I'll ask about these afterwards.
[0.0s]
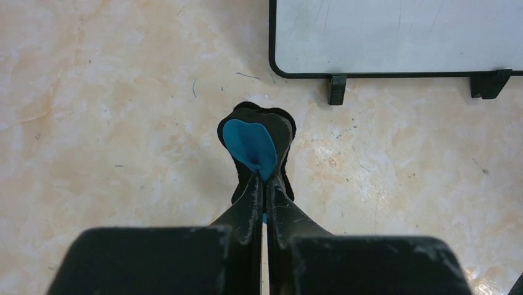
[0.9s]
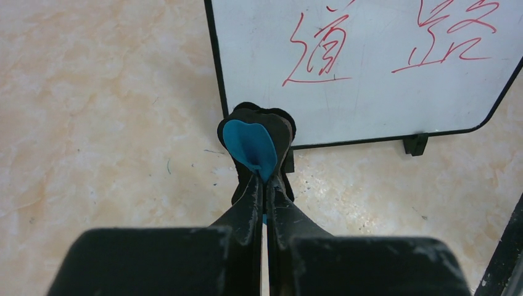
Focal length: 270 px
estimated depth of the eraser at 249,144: 12.2 cm
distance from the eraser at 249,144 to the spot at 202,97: 23.5 cm
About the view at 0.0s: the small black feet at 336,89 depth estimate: 24.3 cm
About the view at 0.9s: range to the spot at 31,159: 30.5 cm
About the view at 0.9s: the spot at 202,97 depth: 33.6 cm
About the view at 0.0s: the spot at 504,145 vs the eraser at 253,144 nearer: the eraser at 253,144
